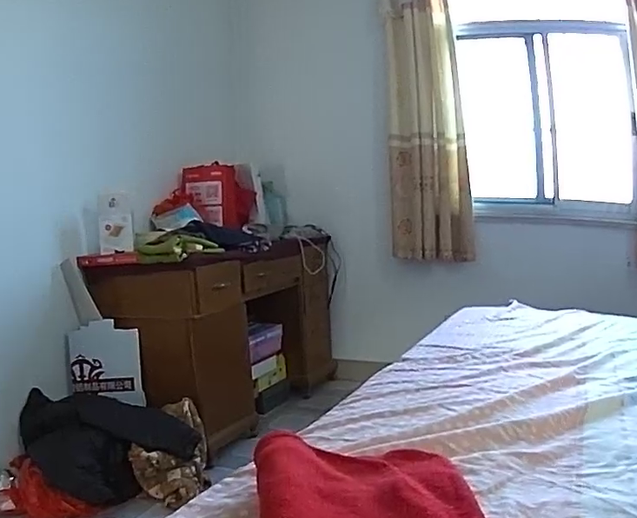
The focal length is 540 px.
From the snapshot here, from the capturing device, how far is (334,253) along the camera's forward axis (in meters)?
2.620

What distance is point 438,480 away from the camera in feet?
1.297

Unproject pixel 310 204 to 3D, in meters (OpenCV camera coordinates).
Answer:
(-0.039, -0.273, 2.658)

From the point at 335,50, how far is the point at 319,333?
1.418 metres

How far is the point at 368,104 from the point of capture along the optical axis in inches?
98.61

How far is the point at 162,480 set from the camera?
4.727 feet

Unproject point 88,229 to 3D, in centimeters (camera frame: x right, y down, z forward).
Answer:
(-87.0, -14.5, 191.0)

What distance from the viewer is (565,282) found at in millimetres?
2175

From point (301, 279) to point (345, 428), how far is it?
1.721m

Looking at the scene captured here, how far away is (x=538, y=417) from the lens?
63.0 cm

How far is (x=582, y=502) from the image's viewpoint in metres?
0.433

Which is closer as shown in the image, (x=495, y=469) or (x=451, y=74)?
(x=495, y=469)

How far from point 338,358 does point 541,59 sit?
1789 millimetres

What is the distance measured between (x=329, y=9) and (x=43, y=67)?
1.441 metres

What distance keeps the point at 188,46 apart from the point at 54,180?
3.482ft

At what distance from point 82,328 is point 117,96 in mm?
982

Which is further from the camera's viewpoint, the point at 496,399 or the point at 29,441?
the point at 29,441

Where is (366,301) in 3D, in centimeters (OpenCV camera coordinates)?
(23.0, 20.2, 256.8)

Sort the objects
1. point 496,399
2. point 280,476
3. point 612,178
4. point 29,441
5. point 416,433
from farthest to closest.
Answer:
point 612,178
point 29,441
point 496,399
point 416,433
point 280,476

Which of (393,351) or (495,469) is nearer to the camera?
(495,469)

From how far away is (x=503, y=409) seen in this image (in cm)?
66.7

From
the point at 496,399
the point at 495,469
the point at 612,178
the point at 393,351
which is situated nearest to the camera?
the point at 495,469

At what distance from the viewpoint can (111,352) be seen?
5.770ft
